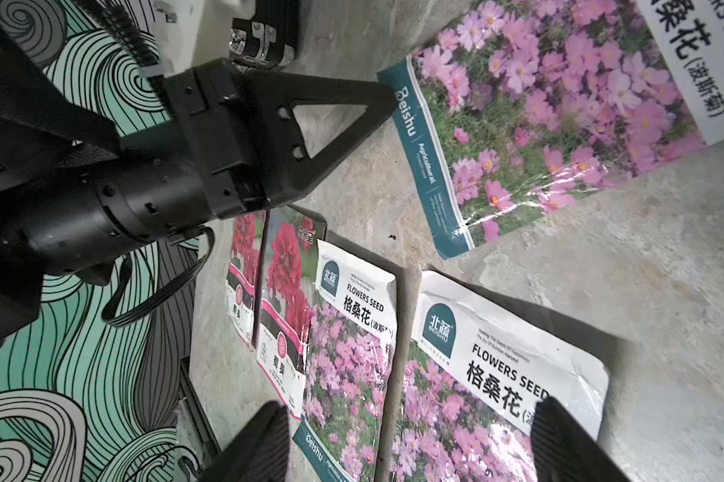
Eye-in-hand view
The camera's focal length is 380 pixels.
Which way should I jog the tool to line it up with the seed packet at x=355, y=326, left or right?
The answer is left.
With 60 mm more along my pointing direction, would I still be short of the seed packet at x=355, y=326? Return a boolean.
True
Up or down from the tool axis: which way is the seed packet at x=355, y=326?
The gripper should go down.
